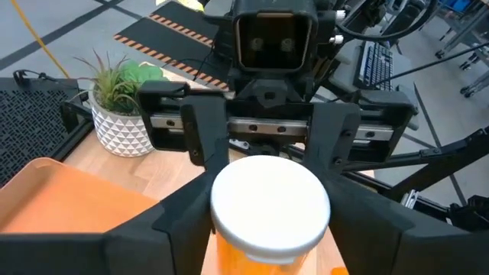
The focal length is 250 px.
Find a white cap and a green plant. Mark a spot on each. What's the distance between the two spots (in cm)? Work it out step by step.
White cap: at (270, 208), depth ≈ 8.8 cm
Green plant: at (118, 80), depth ≈ 41.4 cm
Gap across the image ≈ 25.7 cm
Depth gap = 41.4 - 8.8 = 32.6 cm
Distance = √(gap across the image² + depth gap²) = √(25.7² + 32.6²) = 41.5 cm
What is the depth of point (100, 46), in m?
1.868
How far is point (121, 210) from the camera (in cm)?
44.1
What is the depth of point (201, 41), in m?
2.311
